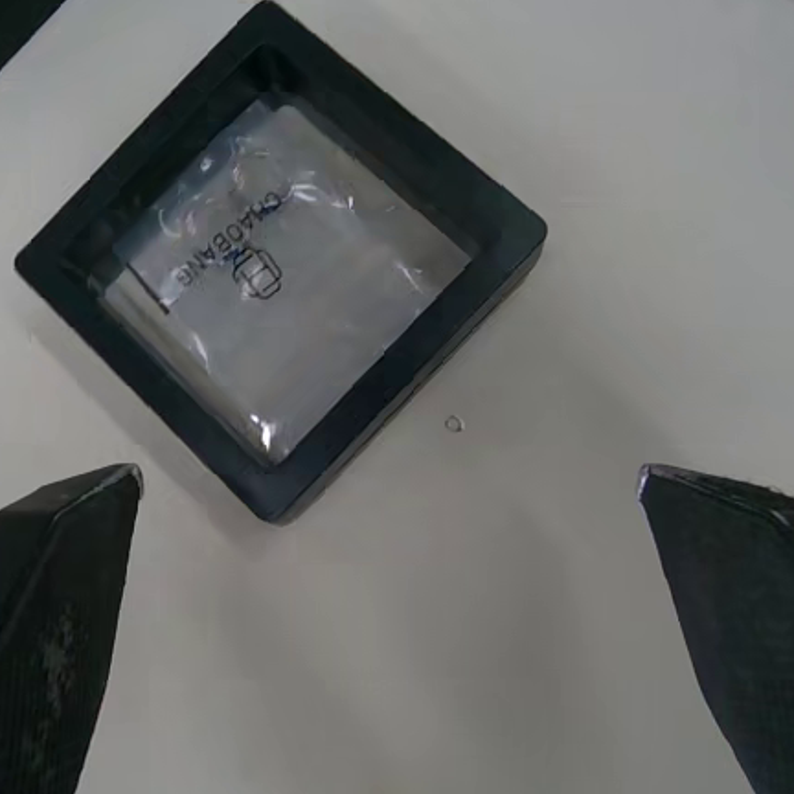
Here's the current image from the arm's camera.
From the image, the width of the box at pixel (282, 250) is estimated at 7.2 cm.
